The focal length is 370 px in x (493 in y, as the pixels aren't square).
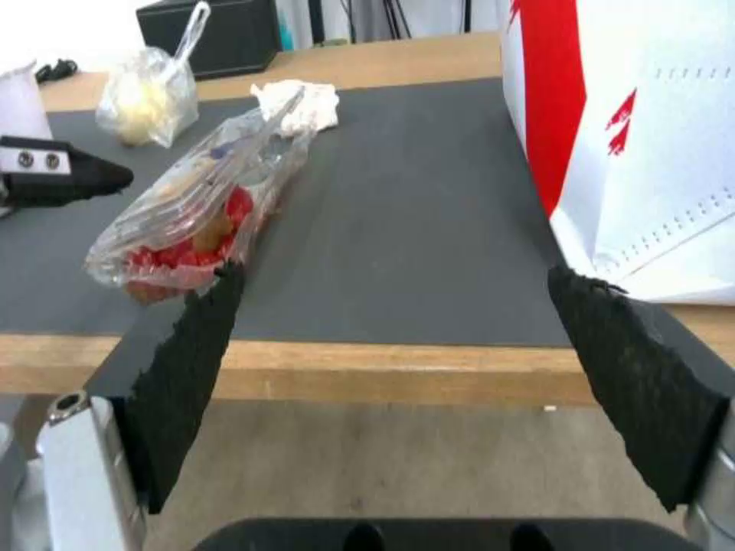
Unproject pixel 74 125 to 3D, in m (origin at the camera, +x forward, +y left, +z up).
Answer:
(0.556, 0.444, 0.169)

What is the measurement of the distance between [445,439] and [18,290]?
94.7 cm

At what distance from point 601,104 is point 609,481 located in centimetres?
100.3

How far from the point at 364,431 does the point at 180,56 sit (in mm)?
824

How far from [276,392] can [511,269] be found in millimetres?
171

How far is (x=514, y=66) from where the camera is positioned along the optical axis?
10.27 inches

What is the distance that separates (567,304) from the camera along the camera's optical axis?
116 millimetres

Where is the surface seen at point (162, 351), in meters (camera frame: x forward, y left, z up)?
(0.080, 0.045, -0.013)

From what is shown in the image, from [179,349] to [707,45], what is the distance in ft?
0.715

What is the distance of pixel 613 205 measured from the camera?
19.8 cm

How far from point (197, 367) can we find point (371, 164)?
0.308 metres

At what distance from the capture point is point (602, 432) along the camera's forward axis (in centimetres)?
101.5

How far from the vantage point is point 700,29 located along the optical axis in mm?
155

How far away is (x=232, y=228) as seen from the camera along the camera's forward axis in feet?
0.867

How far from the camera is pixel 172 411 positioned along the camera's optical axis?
0.271 feet

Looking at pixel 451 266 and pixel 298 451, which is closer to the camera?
pixel 451 266

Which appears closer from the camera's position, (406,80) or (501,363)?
(501,363)

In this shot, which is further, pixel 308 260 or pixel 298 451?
pixel 298 451

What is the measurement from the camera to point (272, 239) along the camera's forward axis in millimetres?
307

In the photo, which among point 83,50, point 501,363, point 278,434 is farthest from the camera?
point 278,434

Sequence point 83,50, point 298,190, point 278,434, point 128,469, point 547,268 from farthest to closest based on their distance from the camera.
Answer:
point 278,434
point 83,50
point 298,190
point 547,268
point 128,469

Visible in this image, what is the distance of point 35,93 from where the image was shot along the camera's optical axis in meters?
0.394

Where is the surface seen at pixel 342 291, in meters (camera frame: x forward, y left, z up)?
(0.261, 0.018, -0.009)
